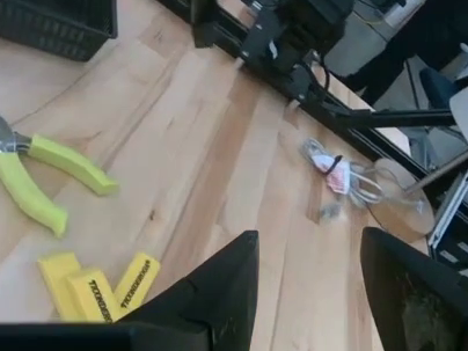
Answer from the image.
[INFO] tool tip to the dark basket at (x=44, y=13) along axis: 255 millimetres
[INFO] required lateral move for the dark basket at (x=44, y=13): left
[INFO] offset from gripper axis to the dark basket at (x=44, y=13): left: 216 millimetres; up: 79 millimetres
